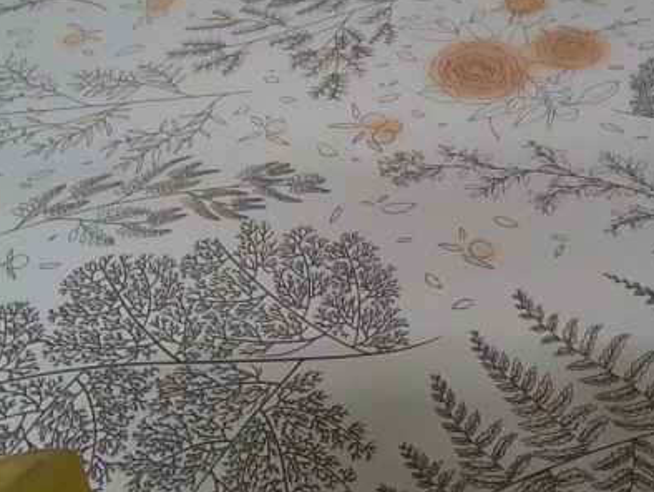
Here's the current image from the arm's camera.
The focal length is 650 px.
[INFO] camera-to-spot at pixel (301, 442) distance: 171 mm
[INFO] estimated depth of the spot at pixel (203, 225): 222 mm
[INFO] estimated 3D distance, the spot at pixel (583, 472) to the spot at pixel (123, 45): 253 mm
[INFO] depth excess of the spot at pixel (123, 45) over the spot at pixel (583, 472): 139 mm
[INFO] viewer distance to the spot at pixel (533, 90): 248 mm
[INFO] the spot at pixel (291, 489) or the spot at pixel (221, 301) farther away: The spot at pixel (221, 301)
